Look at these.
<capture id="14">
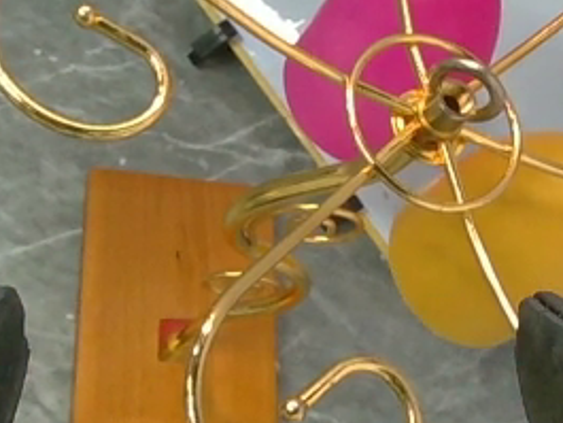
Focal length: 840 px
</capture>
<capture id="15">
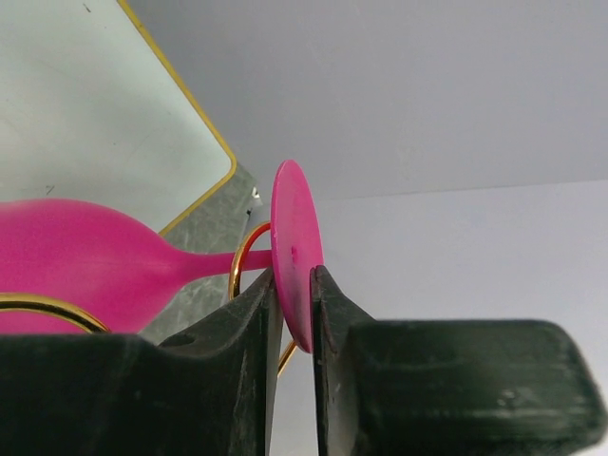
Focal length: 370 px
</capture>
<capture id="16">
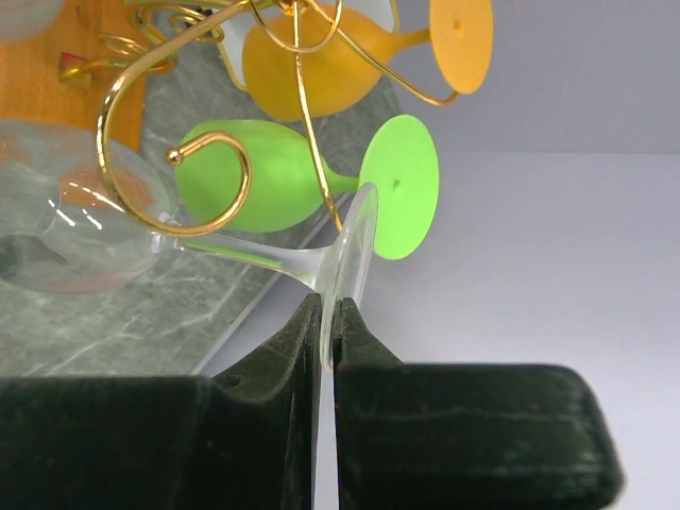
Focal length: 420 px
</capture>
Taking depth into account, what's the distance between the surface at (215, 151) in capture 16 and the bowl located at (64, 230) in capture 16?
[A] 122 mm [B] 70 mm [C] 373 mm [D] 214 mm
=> A
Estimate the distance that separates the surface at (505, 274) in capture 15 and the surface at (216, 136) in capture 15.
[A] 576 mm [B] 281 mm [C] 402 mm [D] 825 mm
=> C
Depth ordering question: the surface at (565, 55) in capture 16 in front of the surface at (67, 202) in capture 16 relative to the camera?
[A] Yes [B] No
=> B
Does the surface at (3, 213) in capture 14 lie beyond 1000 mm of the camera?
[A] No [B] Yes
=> A
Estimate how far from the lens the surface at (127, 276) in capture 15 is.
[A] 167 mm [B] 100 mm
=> A
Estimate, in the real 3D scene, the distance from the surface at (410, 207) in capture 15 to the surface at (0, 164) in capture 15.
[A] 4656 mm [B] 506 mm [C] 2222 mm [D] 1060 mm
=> B
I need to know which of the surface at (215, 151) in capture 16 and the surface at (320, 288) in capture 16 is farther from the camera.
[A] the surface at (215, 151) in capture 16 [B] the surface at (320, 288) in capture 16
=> A
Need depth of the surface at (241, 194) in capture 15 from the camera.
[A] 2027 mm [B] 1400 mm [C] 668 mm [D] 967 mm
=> C
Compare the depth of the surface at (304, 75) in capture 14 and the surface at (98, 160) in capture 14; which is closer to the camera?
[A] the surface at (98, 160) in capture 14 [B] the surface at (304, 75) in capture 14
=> B
